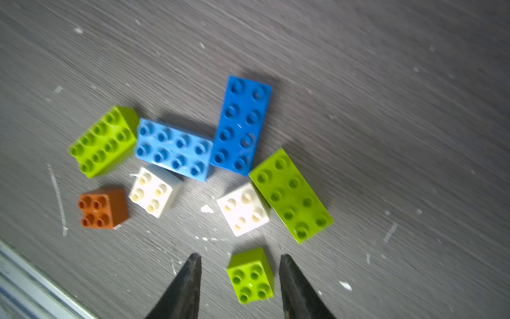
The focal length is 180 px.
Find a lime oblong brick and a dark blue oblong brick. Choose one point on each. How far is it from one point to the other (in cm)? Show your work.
Lime oblong brick: pixel (291, 196), depth ≈ 12.6 cm
Dark blue oblong brick: pixel (241, 125), depth ≈ 12.8 cm
Difference across the image ≈ 5.9 cm
Depth difference = 12.8 − 12.6 = 0.2 cm
Distance = √(difference across the image² + depth difference²) = √(5.9² + 0.2²) = 5.9 cm
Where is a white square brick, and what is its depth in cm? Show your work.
Location: (242, 208)
Edge pixels: (234, 189), (256, 227)
Size in the image = √((256 − 234)² + (227 − 189)²) = 44 px
Real size ≈ 3.2 cm
Distance = focal length × real size ÷ size in the image = 180 × 3.2 ÷ 44 = 13.1 cm
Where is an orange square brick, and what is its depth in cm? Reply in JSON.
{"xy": [102, 208], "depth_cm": 16.2}
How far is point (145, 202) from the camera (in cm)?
15.5
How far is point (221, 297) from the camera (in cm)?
17.6
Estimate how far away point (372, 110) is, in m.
0.129
